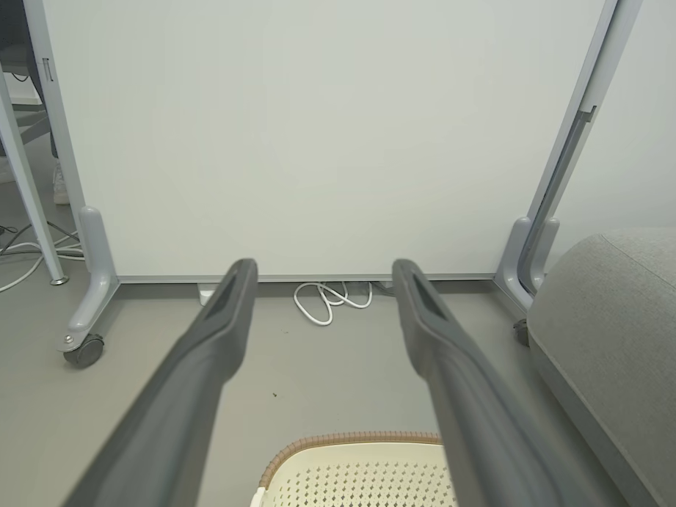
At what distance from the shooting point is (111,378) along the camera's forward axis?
2.156 feet

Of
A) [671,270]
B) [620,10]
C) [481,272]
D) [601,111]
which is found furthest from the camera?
[481,272]

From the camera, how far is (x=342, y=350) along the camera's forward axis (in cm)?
77.0

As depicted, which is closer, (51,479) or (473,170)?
(51,479)

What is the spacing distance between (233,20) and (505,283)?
83.2 centimetres

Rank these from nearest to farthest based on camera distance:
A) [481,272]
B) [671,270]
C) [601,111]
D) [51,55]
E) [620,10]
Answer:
[671,270] < [51,55] < [620,10] < [601,111] < [481,272]

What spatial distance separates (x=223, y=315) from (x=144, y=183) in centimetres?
71.7

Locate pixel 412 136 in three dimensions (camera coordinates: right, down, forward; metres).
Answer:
(0.149, -0.235, 0.713)

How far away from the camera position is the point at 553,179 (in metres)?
0.814

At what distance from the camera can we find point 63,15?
532 millimetres

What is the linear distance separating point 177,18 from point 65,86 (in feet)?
0.743

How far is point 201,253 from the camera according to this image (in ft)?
2.587

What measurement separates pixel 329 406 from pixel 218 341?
62.8 centimetres

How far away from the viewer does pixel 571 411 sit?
23.48 inches

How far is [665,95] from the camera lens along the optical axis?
72.8 centimetres

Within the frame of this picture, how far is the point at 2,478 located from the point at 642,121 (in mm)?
1333

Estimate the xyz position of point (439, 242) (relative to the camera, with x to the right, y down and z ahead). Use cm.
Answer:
(24.3, -2.7, 85.9)

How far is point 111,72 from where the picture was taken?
585 millimetres

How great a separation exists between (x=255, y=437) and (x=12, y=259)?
868 mm

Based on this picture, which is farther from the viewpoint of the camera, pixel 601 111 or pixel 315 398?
pixel 601 111

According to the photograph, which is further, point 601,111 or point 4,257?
point 4,257

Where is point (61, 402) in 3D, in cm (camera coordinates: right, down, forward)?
(-47.6, 25.7, 60.4)

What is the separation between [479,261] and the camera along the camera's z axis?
2.983 ft
